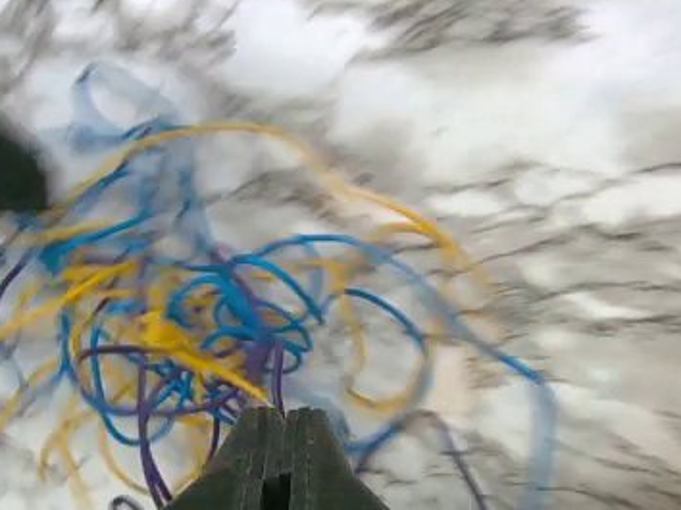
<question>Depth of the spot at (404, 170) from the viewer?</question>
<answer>23.8 centimetres</answer>
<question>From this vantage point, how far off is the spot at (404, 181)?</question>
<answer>23.7 centimetres</answer>
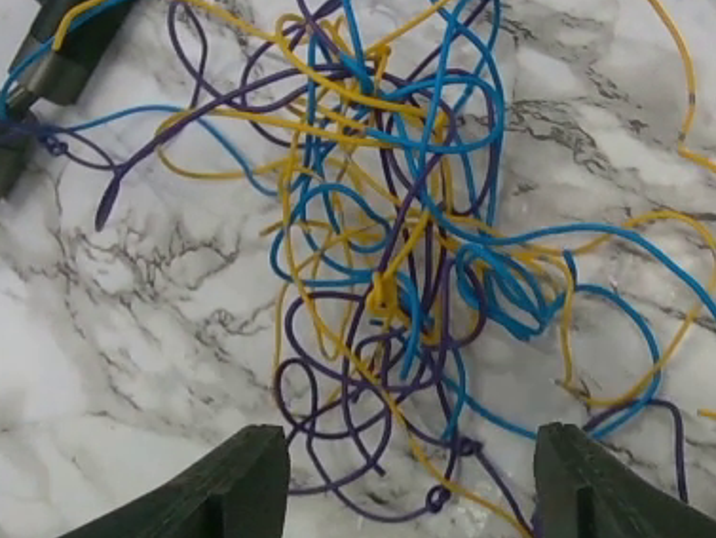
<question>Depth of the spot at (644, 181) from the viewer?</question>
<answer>20.4 centimetres</answer>
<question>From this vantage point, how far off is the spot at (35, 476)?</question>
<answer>30.1 centimetres</answer>
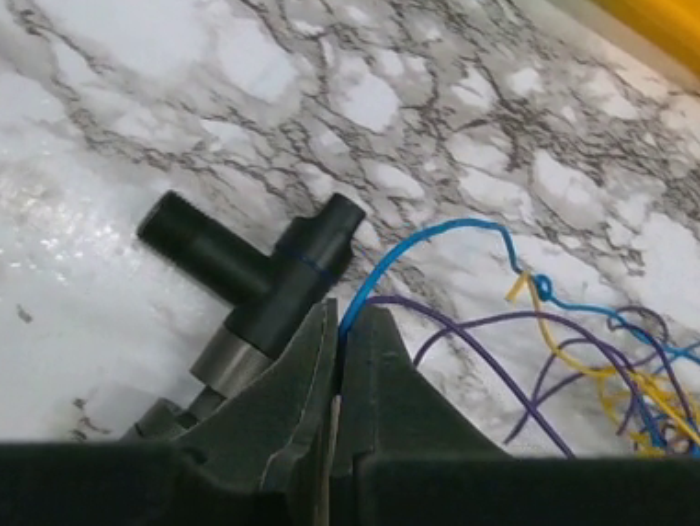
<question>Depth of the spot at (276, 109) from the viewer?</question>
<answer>26.1 centimetres</answer>
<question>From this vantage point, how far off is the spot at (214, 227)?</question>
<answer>23.4 centimetres</answer>
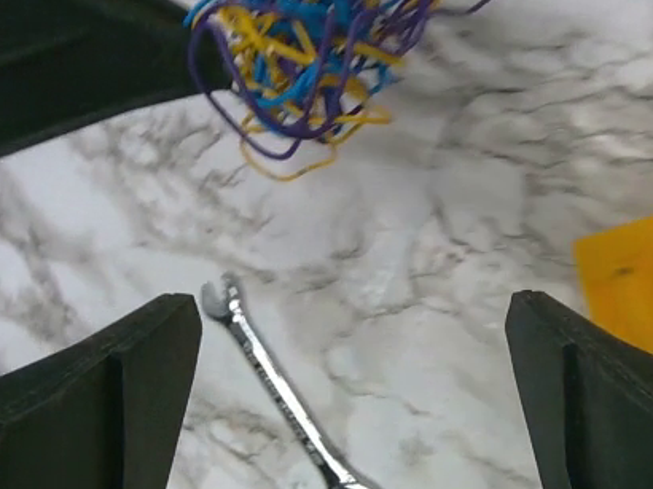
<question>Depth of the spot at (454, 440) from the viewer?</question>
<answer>27.3 centimetres</answer>
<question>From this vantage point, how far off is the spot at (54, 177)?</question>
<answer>40.9 centimetres</answer>
